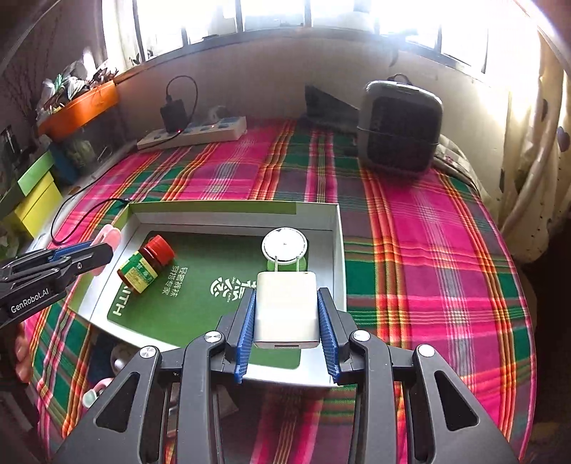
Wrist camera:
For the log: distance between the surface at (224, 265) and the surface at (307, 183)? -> It's about 0.148 meters.
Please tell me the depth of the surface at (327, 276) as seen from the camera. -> I'd estimate 0.183 meters.
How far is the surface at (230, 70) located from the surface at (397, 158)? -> ~0.386 meters
